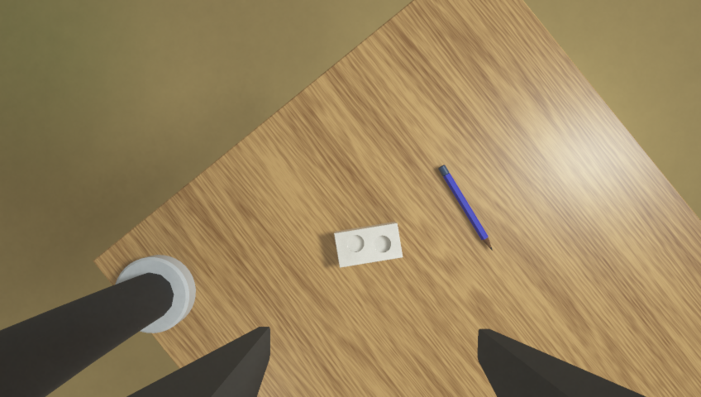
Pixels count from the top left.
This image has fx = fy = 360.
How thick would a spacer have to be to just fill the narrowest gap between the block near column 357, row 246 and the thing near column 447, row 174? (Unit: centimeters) 7.7
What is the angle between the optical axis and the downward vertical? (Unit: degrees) 1
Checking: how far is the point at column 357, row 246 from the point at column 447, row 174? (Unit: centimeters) 13.6
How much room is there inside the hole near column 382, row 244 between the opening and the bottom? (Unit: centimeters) 0.7
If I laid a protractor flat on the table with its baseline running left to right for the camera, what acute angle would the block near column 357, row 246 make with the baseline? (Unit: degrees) 9
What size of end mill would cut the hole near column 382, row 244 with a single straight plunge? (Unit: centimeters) 2.0
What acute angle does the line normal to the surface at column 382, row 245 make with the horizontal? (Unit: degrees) 90
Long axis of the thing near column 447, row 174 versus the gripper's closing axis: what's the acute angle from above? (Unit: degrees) 58
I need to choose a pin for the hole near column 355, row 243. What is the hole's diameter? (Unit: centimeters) 2.0
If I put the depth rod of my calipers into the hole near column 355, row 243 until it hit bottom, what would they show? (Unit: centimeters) 0.5
